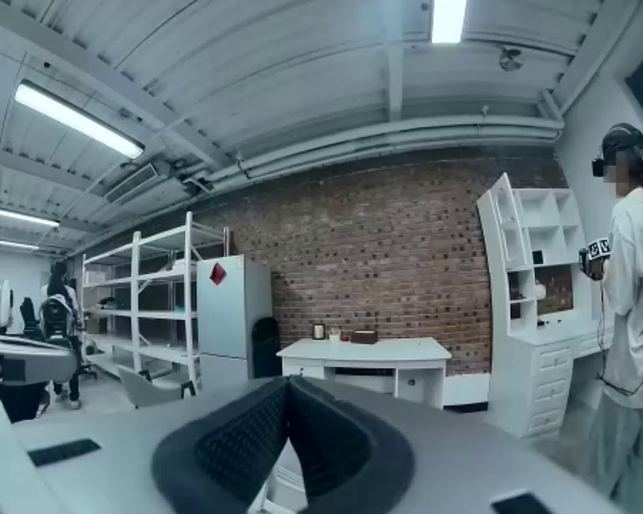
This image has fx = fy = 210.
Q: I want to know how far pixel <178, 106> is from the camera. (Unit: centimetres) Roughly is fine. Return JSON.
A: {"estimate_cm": 148}
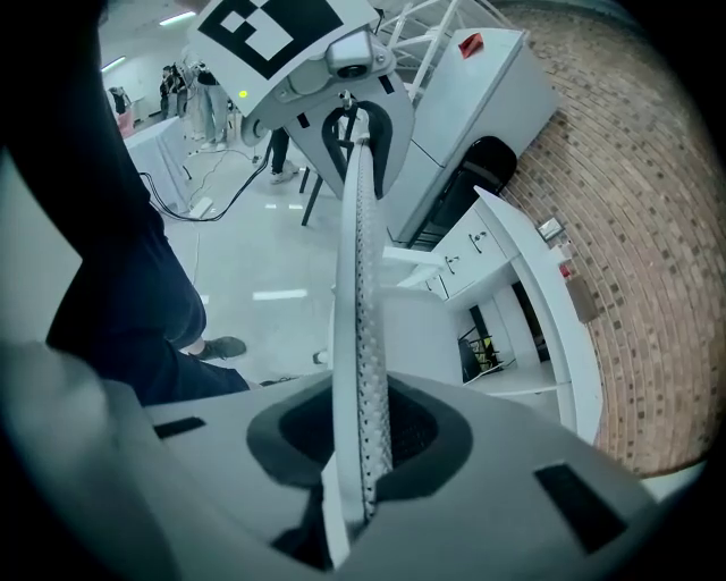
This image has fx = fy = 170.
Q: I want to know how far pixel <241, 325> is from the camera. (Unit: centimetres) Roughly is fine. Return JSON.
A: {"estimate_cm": 74}
